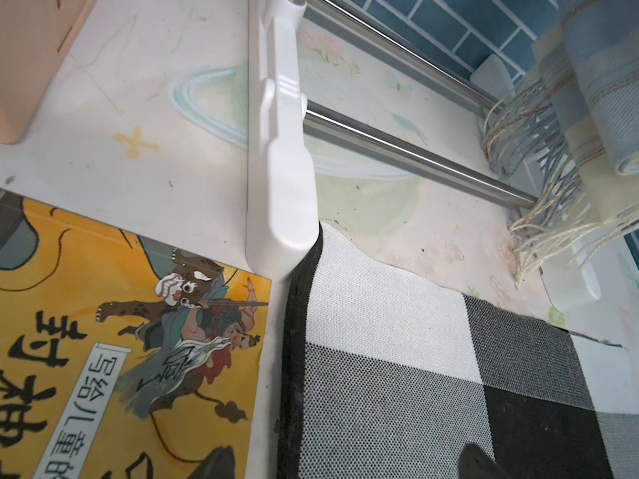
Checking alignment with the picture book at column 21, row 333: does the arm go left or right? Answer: left
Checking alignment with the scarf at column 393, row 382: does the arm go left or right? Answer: right
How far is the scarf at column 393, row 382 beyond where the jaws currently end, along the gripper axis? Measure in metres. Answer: 0.096
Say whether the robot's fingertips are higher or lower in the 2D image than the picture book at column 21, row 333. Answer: lower
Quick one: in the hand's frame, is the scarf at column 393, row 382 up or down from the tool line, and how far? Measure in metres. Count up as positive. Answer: -0.072
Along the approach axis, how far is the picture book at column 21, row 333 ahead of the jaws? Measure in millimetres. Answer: 44
